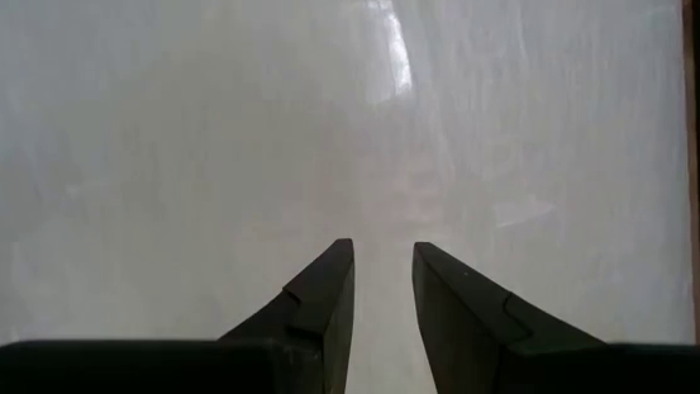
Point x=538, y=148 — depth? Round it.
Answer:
It's roughly 25 centimetres from the lens.
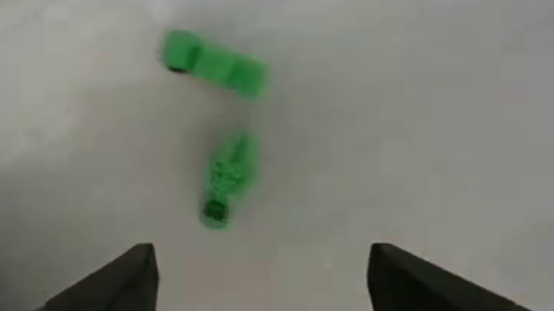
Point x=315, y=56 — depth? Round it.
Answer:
It's roughly 18 centimetres from the lens.
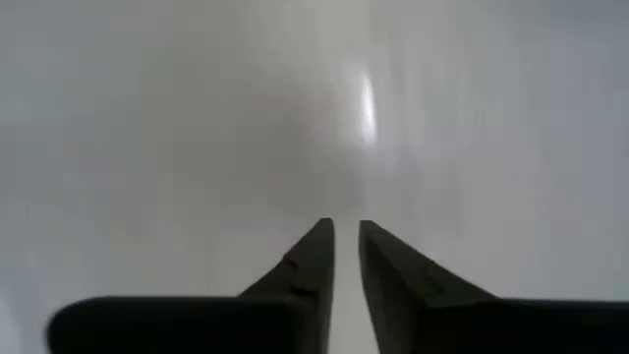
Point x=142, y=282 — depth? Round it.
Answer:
It's roughly 15 centimetres from the lens.
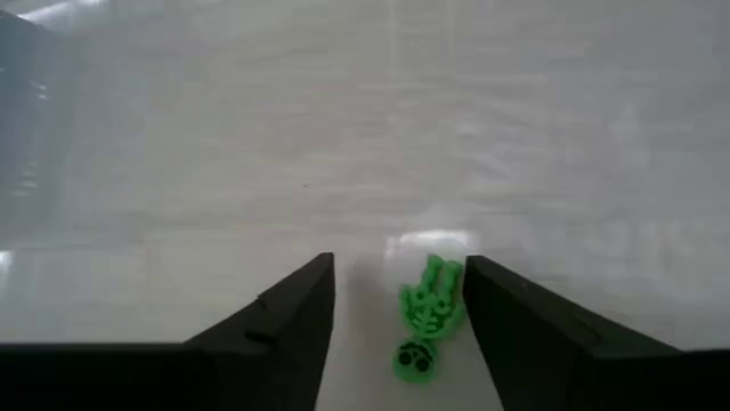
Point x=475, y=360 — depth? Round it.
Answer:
It's roughly 12 centimetres from the lens.
